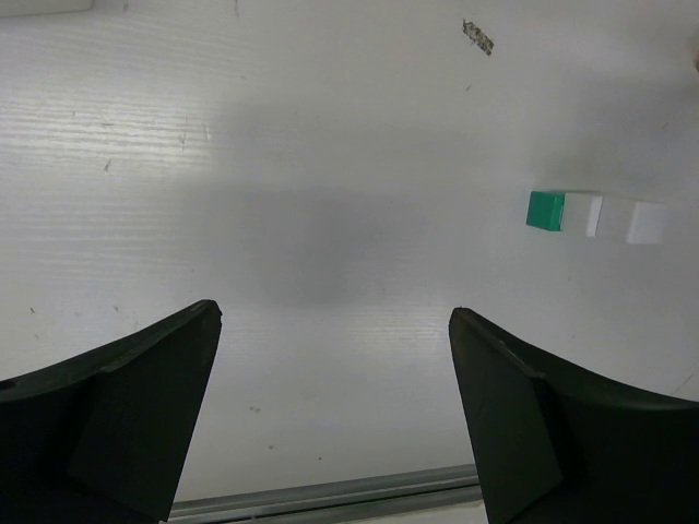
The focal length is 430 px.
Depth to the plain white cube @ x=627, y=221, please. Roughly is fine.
0.30 m
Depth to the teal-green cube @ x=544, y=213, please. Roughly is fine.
0.35 m
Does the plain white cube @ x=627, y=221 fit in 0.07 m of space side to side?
Yes
